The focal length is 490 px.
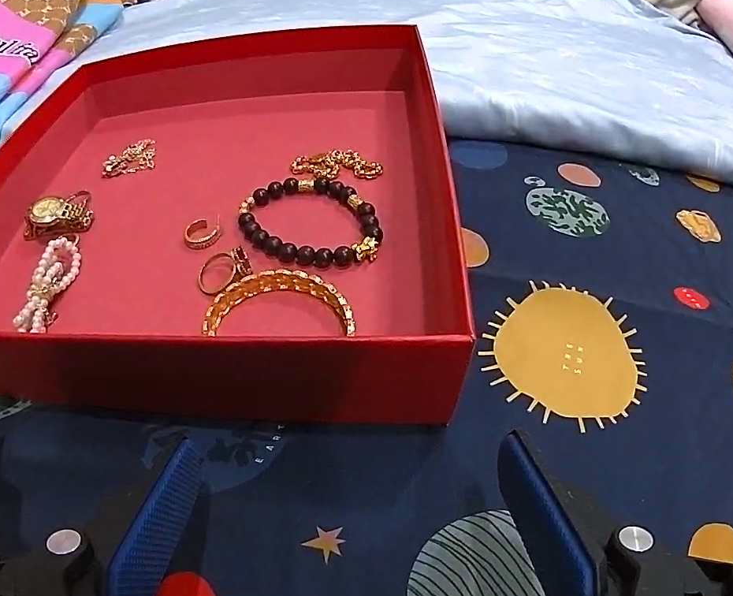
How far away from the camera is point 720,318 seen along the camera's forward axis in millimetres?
195

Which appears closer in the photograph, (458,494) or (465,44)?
(458,494)

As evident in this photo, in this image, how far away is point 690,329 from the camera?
0.620 ft

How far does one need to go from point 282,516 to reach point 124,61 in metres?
0.311

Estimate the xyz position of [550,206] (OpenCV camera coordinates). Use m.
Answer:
(0.105, -0.052, 0.263)

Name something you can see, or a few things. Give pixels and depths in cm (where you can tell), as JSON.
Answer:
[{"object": "pearl bracelet", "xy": [47, 284]}, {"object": "dark bead bracelet", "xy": [311, 225]}, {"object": "gold bangle", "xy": [280, 300]}, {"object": "gold watch", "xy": [59, 214], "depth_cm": 22.0}, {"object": "pale blue blanket", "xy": [583, 64], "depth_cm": 42.3}, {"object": "shallow red tray", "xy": [189, 375], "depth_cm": 13.4}]

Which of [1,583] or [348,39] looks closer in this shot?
[1,583]

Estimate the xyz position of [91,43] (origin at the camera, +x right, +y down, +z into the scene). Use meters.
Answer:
(-0.370, -0.352, 0.522)

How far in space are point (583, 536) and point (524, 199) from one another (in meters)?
0.229

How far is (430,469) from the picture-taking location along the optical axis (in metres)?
0.144

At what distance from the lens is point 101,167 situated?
0.881ft

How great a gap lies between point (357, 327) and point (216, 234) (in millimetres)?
85

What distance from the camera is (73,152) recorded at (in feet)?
0.937

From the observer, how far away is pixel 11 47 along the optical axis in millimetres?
388

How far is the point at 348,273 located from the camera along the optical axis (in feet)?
0.662

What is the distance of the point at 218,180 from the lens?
9.81 inches

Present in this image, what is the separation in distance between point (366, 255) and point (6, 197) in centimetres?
21.2

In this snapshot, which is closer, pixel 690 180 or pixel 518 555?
pixel 518 555
